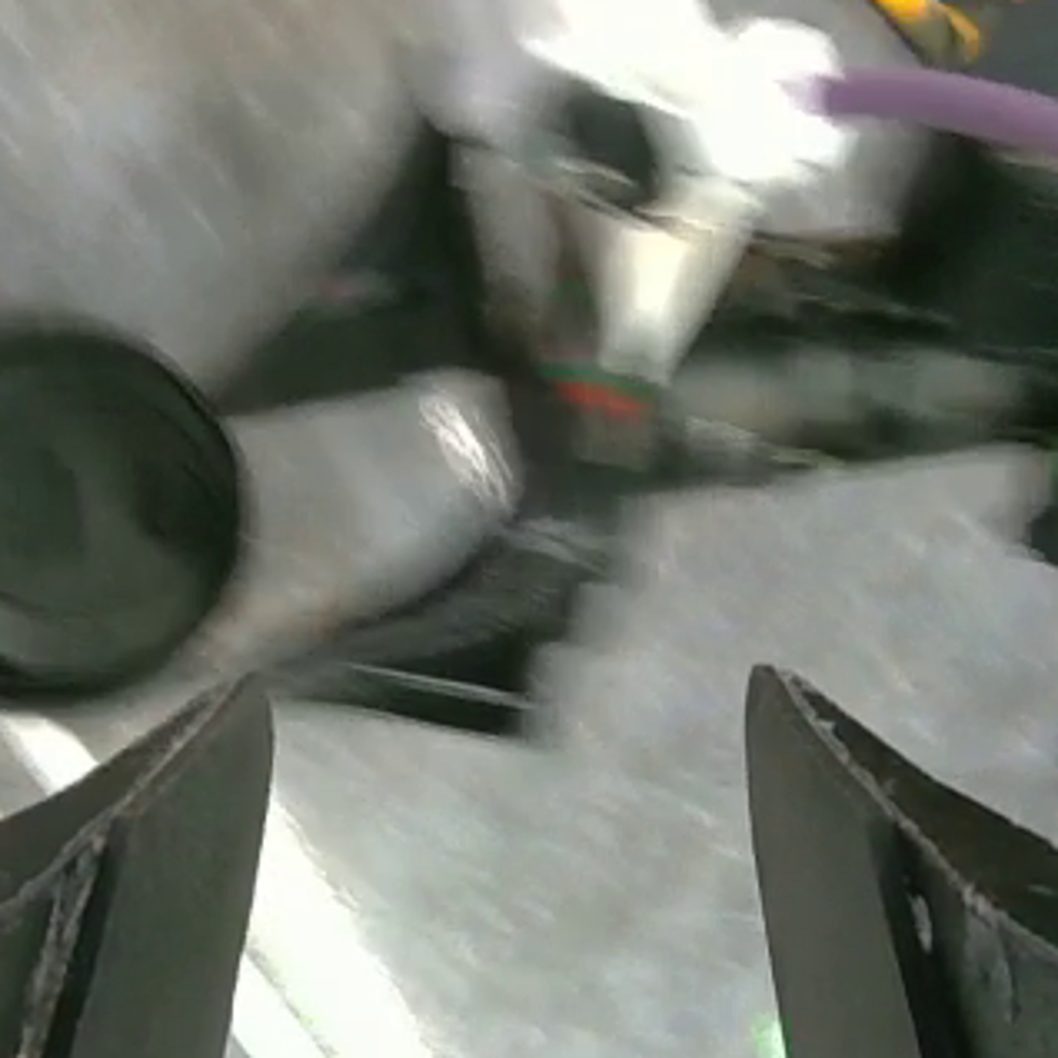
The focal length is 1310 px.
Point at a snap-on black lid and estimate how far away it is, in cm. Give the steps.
Pixel: (44, 487)
Endpoints: (44, 324), (44, 703)
Size in pixels = 703 - 324 = 379 px
Actual size ≈ 8.2 cm
Distance = focal length × actual size / size in pixels = 1310 × 8.2 / 379 = 28.3 cm
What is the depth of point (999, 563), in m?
0.597
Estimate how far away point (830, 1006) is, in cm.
10.9
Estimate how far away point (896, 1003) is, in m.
0.089
